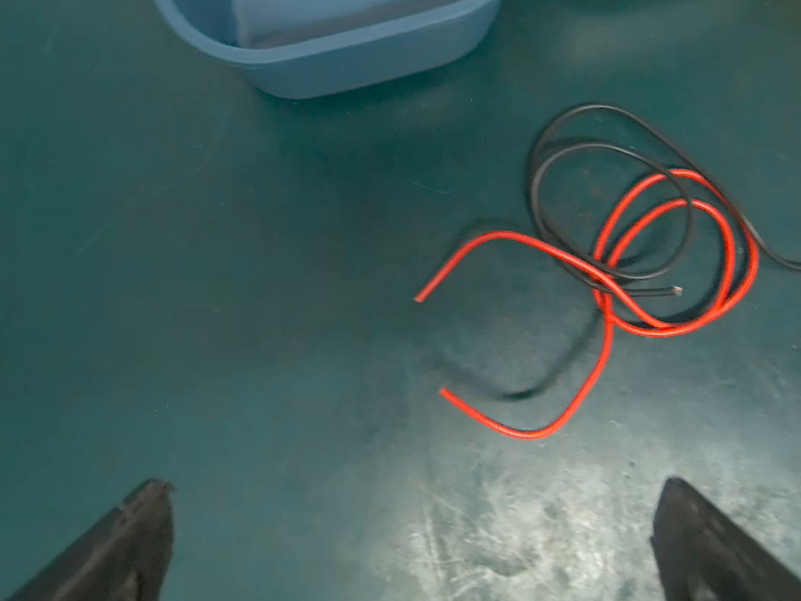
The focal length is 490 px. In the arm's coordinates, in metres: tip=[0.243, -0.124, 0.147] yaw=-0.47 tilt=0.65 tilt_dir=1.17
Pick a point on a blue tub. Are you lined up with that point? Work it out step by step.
Blue tub: pixel (362, 70)
Going straight down, the gripper lands at: (419, 406)
Error right in the picture ≈ -0.024 m
Error up in the picture ≈ 0.144 m
Picture right, in the arm's axes = (cos(yaw), sin(yaw)) = (cos(-0.47), sin(-0.47)) = (0.892, -0.453)
Picture up, in the arm's axes = (-sin(yaw), cos(yaw)) = (0.453, 0.892)
Move = error right · picture right + error up · picture up = -0.024 · (0.892, -0.453) + 0.144 · (0.453, 0.892) = (0.044, 0.139) m
Goal = tip + move = (0.243, -0.124) + (0.044, 0.139) = (0.287, 0.015) m
Length of the move = √(0.044² + 0.139²) = 0.146 m
Lined up (within 0.02 m)? 0.146 ≥ 0.02, so no
